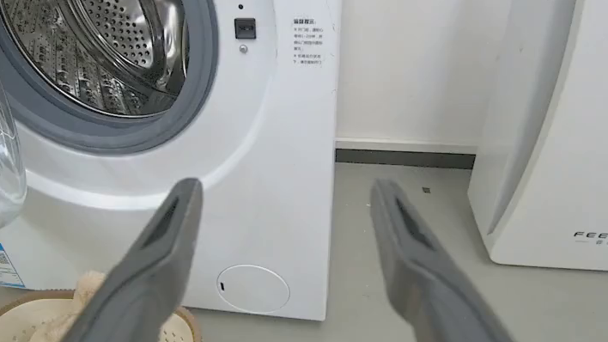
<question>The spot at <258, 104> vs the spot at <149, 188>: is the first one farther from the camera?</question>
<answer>no</answer>
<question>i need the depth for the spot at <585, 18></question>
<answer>53.2 centimetres</answer>
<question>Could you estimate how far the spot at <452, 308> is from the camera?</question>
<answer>7.9 centimetres</answer>
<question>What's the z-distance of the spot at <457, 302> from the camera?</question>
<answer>8.0 centimetres</answer>
